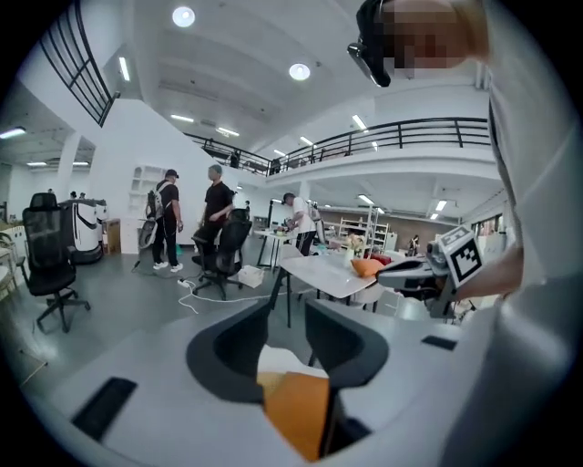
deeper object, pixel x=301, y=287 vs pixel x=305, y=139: pixel x=305, y=139
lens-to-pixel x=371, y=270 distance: 0.93 meters
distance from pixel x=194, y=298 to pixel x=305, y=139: 8.02 meters
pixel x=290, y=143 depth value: 7.23 meters
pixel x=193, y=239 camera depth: 1.40 meters
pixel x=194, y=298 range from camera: 1.38 meters
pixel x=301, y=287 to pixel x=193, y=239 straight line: 1.70 meters
